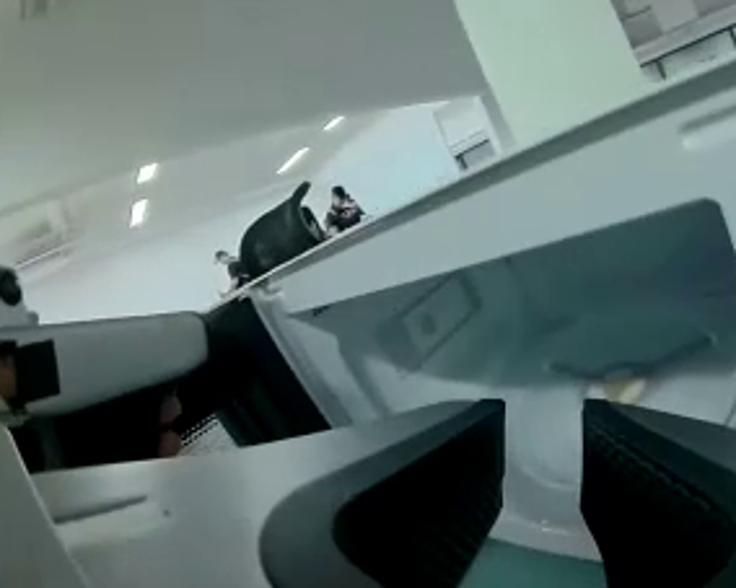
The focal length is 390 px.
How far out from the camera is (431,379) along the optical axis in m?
0.385

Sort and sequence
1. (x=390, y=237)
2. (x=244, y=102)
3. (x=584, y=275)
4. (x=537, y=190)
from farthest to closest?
1. (x=244, y=102)
2. (x=584, y=275)
3. (x=390, y=237)
4. (x=537, y=190)

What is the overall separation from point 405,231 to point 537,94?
0.118m

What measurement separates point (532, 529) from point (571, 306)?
0.903 ft

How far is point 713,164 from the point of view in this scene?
0.063 m

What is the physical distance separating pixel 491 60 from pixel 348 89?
150.17 inches

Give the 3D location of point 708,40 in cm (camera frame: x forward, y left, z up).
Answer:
(359.2, -494.6, 392.9)

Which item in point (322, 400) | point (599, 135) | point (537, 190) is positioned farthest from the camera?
point (322, 400)

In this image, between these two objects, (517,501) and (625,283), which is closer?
(517,501)

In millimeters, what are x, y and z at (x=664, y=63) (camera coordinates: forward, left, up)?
(4337, -4555, 3763)

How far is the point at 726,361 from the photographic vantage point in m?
0.209

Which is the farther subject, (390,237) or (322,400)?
(322,400)

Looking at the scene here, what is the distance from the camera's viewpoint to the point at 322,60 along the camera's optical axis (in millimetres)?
3291

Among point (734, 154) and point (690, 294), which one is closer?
point (734, 154)

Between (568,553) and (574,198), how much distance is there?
237 millimetres

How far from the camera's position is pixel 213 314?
29.7 centimetres

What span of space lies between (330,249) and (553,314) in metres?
0.335

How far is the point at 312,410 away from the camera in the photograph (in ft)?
1.046

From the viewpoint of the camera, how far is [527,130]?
0.672 feet

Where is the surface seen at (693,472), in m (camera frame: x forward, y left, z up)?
(0.052, -0.052, -0.035)

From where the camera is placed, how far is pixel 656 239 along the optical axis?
31.4 centimetres

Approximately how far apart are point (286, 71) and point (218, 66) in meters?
0.561

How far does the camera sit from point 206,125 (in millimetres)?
3024
